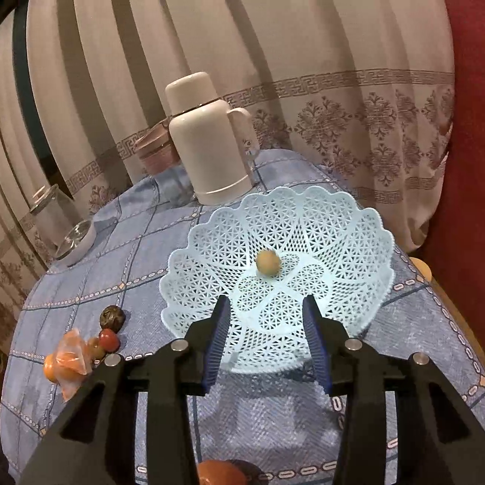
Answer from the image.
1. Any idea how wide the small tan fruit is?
0.026 m
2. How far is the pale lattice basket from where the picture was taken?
0.239 m
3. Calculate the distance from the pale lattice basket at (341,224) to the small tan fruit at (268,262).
0.090 m
